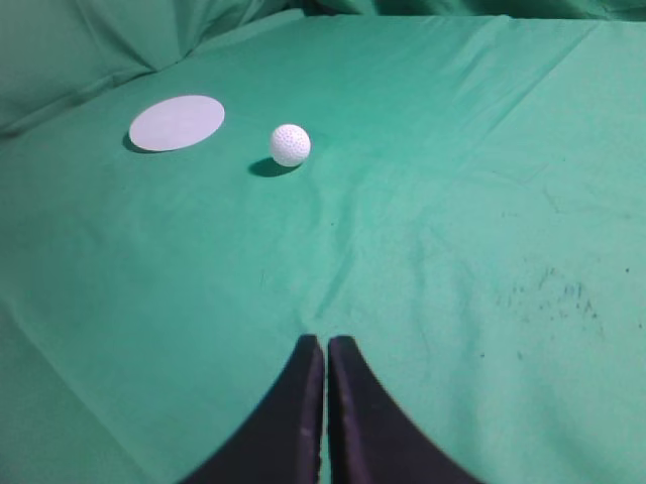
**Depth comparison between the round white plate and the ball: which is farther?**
round white plate

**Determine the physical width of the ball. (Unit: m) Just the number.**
0.038

